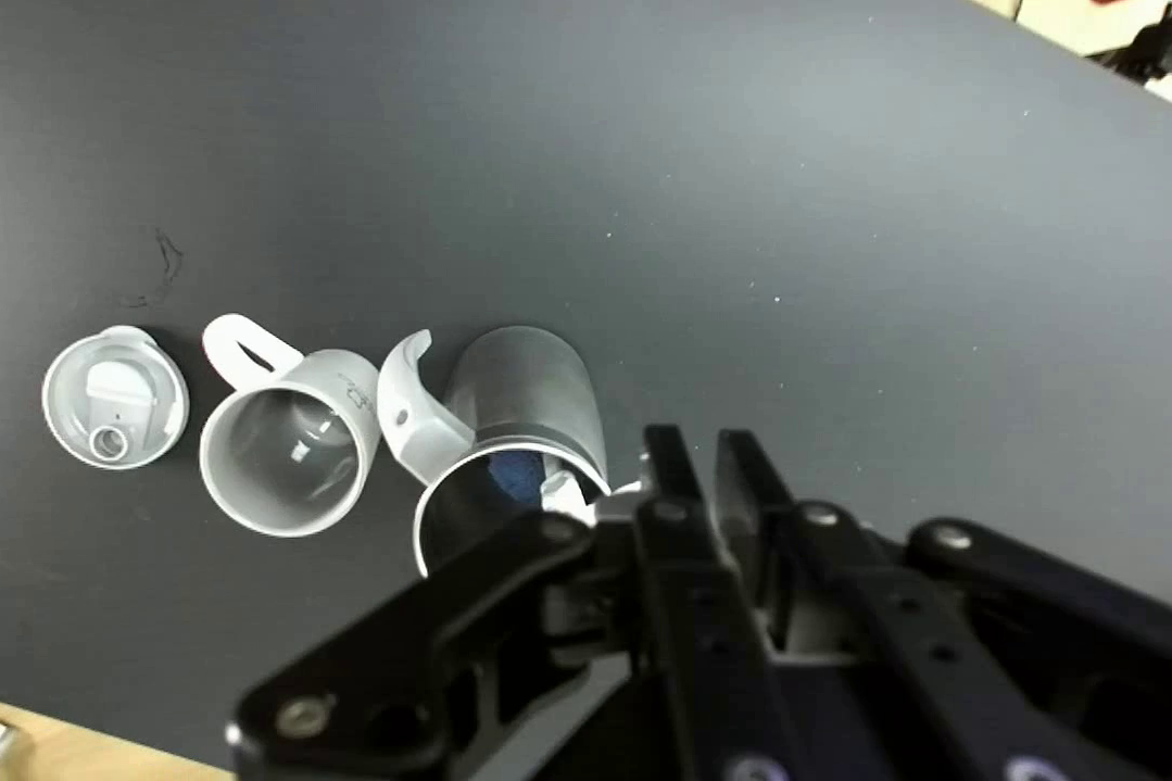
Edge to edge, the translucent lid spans 8.9 cm.
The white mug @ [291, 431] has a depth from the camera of 51.4 cm.
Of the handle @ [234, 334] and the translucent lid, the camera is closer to the handle.
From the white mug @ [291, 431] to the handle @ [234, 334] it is 10.3 cm.
